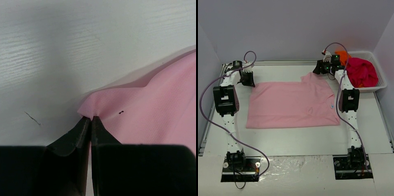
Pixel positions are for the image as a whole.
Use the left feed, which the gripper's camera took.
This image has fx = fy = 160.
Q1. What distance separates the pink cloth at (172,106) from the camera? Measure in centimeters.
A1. 16.5

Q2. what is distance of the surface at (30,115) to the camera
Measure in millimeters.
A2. 135

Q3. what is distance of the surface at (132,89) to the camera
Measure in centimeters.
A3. 14.7

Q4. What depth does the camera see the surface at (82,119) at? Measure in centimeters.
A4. 12.9

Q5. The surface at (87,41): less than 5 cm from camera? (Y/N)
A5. N.

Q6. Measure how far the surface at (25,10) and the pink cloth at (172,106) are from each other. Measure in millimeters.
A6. 157

